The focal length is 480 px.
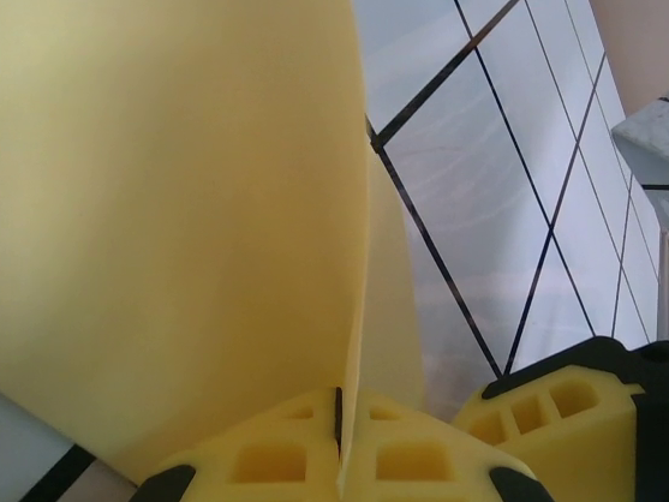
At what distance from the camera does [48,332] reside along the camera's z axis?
0.222 ft

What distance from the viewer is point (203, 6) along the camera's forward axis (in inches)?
3.73

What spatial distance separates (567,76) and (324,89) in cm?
26.1

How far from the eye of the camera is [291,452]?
7.2 centimetres

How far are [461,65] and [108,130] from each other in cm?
15.5

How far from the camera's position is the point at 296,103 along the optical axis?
11.1cm

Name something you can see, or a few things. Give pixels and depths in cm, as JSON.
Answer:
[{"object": "folded paper plane", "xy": [157, 190], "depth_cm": 8.2}]

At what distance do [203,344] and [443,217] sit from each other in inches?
3.94

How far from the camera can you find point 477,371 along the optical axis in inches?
6.37

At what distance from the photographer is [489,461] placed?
65mm

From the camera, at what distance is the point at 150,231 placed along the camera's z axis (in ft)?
0.26

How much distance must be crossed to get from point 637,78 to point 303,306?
0.49 meters

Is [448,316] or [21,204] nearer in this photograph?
[21,204]

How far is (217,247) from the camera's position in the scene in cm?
9.0

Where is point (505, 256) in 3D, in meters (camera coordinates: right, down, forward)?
(0.069, 0.002, 0.193)

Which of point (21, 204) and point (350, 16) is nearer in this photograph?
point (21, 204)

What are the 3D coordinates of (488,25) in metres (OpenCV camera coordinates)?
(0.073, -0.106, 0.220)
